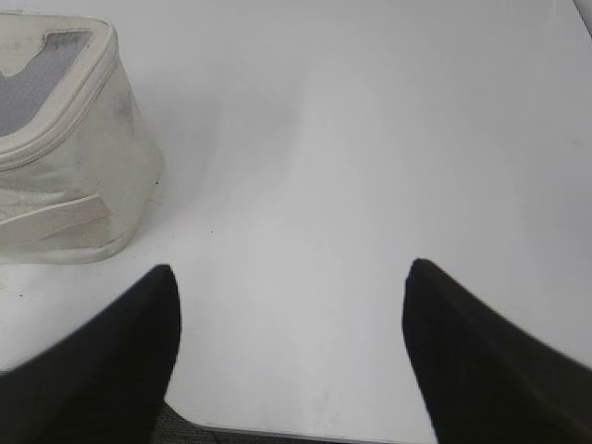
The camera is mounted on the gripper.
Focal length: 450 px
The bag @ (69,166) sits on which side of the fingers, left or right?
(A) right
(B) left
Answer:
(B)
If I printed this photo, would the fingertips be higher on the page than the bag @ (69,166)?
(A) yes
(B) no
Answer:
(B)
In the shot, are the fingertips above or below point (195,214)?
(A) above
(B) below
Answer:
(B)
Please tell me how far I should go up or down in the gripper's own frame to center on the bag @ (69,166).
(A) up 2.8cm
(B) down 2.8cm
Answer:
(B)
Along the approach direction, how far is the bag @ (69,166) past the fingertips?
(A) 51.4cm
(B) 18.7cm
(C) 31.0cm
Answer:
(B)
